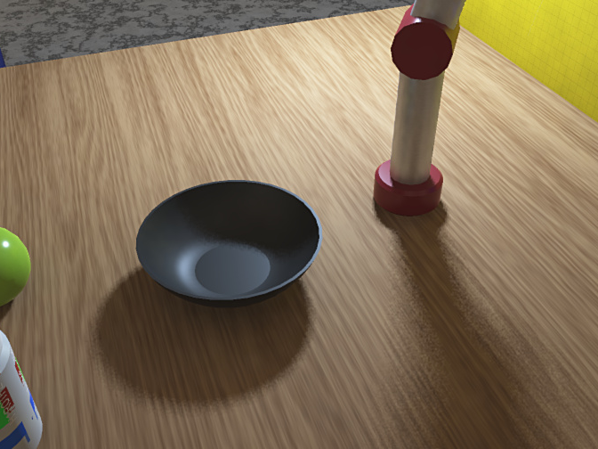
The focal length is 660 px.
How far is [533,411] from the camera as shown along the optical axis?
21.67 inches

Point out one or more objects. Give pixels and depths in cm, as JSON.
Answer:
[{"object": "bowl", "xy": [229, 242], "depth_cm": 70.9}]

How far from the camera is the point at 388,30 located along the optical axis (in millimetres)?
1157

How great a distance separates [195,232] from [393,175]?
9.04 inches

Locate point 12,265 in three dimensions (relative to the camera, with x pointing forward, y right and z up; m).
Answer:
(0.610, -0.268, -0.039)

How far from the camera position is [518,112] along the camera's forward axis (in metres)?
0.932

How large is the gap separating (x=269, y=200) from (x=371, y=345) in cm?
20.1

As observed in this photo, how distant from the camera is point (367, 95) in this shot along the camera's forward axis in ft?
3.194

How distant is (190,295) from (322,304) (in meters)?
0.135

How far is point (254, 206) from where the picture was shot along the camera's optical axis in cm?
72.1

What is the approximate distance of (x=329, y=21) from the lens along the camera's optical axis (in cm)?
119.1

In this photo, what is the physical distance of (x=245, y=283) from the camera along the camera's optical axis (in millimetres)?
661

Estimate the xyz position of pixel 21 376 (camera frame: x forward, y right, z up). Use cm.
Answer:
(49.1, -20.9, -11.4)

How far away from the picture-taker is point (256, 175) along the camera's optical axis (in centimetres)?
81.5
